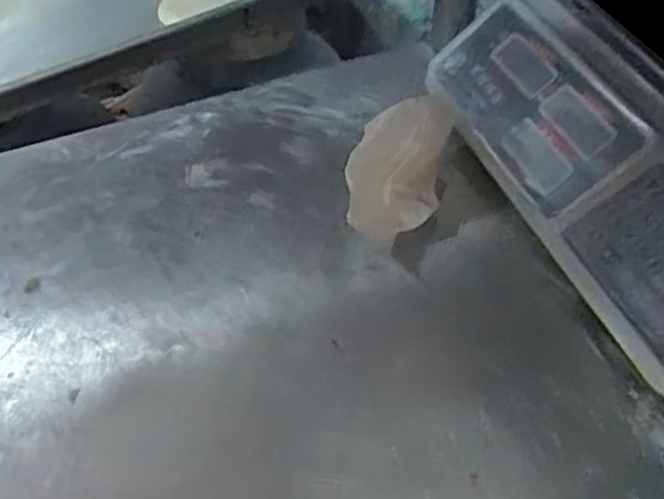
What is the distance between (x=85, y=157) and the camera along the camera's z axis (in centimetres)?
56.9

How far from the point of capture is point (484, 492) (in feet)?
1.26

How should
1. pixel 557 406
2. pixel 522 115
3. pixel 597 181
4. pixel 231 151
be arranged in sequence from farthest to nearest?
1. pixel 231 151
2. pixel 522 115
3. pixel 597 181
4. pixel 557 406

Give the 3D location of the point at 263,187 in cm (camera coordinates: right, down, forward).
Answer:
(-5.3, -4.8, 54.0)

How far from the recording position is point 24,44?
0.74 m

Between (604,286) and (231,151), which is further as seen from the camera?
(231,151)

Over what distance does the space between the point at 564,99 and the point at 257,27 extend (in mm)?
446

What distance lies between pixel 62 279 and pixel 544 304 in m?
0.33

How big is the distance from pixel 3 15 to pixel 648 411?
0.76m

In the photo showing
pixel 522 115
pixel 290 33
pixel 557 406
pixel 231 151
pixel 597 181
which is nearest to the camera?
pixel 557 406

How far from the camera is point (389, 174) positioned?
1.647 ft

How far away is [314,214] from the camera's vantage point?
0.52 m

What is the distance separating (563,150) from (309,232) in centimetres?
18.7

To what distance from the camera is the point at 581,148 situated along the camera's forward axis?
18.41 inches

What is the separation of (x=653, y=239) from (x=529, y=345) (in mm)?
99

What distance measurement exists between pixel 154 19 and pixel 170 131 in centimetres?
20.5

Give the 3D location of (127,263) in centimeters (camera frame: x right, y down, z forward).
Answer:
(-14.9, 1.0, 50.7)

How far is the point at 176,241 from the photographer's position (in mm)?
517

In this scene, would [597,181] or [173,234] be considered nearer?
[597,181]

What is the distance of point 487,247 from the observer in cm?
48.1

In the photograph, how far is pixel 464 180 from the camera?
1.702 ft

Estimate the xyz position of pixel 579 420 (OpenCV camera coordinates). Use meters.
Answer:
(0.145, 0.099, 0.406)

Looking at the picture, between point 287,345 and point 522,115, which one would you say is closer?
point 287,345
